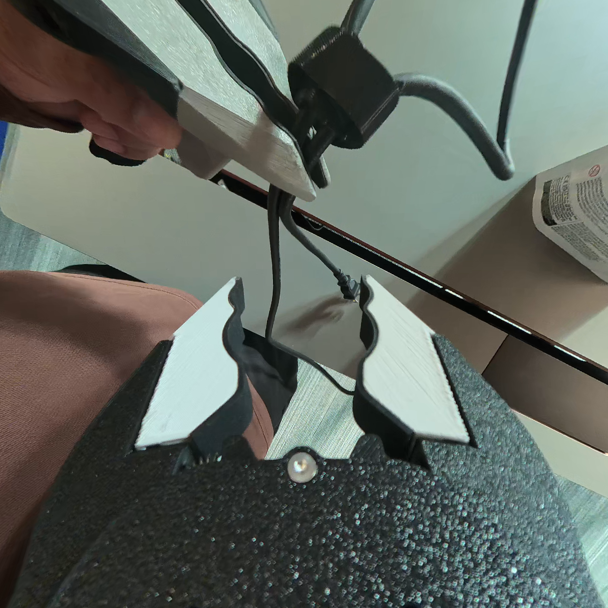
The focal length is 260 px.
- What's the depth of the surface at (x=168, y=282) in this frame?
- 346 millimetres
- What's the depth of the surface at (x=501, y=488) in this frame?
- 52 millimetres
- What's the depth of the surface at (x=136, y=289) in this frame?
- 248 millimetres
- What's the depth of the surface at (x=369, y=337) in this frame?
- 106 millimetres
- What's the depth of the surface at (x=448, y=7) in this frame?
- 291 millimetres
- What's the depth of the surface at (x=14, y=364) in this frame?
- 129 millimetres
